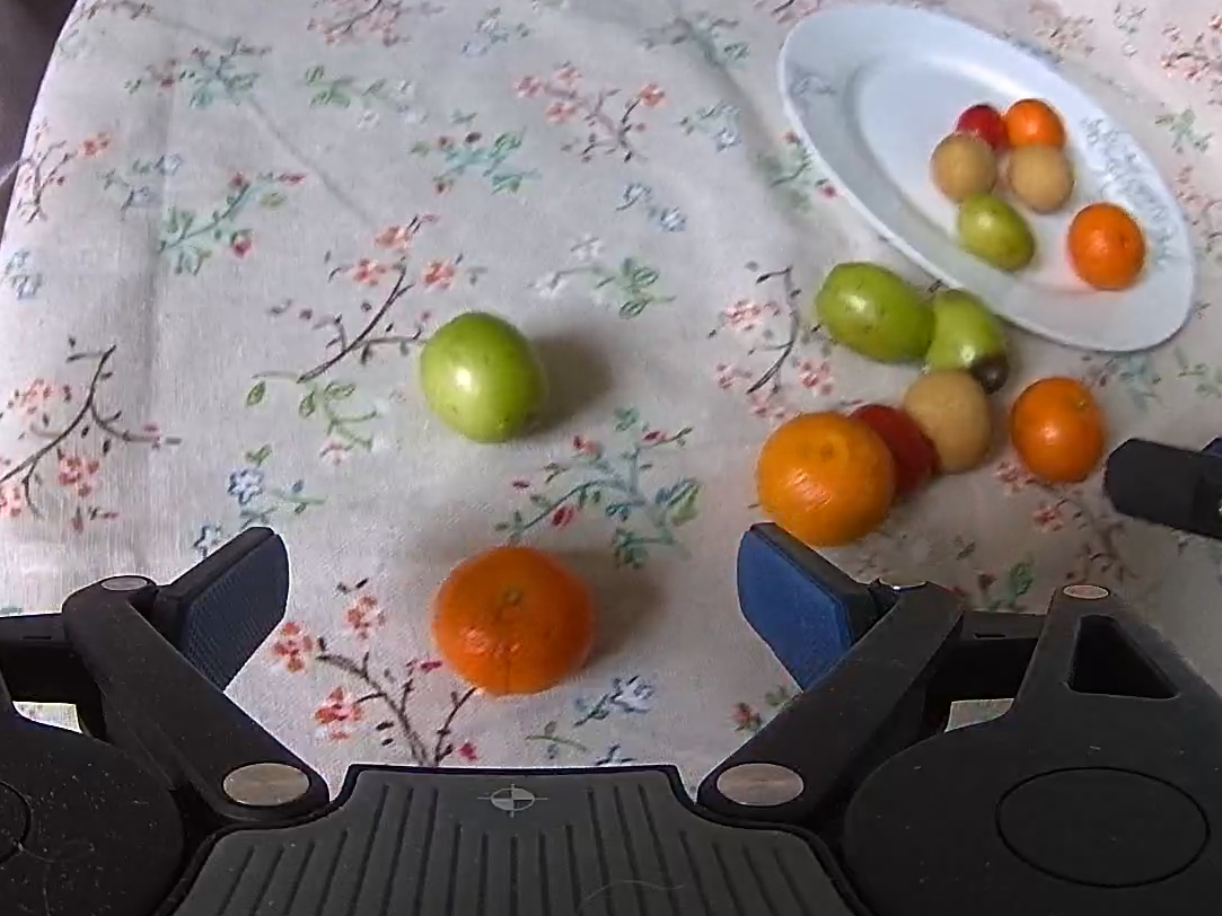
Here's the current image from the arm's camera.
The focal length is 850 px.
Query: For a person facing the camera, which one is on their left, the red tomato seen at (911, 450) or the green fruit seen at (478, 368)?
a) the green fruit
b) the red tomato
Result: b
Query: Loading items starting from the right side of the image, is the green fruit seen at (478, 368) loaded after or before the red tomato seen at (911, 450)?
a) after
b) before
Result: a
